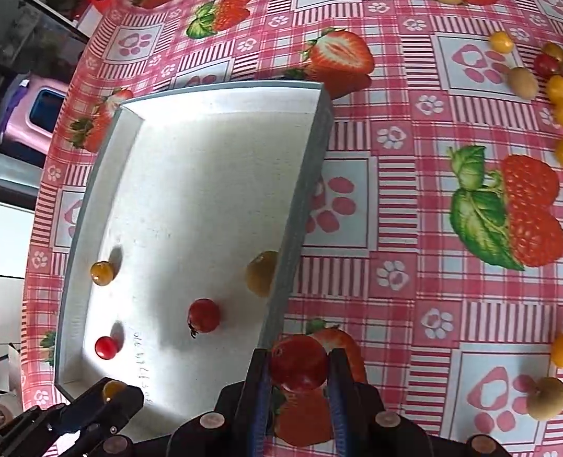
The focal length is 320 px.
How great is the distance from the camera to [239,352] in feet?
0.676

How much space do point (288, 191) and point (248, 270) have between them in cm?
6.3

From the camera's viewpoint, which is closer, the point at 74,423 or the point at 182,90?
the point at 74,423

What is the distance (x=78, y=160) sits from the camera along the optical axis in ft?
1.022

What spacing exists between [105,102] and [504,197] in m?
0.413

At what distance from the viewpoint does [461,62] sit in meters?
0.201

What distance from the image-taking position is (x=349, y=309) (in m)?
0.192

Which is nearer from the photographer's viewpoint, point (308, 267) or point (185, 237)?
point (308, 267)

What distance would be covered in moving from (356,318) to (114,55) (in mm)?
426

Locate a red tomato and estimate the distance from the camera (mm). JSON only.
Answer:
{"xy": [297, 361], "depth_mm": 105}

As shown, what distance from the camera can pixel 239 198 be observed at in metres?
0.234

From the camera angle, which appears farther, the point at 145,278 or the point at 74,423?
the point at 145,278

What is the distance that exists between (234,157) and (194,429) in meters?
0.206

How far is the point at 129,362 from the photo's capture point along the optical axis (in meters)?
0.239

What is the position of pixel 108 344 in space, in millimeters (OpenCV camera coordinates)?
(-152, 94, 237)

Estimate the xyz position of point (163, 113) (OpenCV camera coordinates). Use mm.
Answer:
(-114, -115, 285)

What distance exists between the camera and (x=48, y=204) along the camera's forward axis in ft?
0.930

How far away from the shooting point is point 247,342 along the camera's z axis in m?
0.206
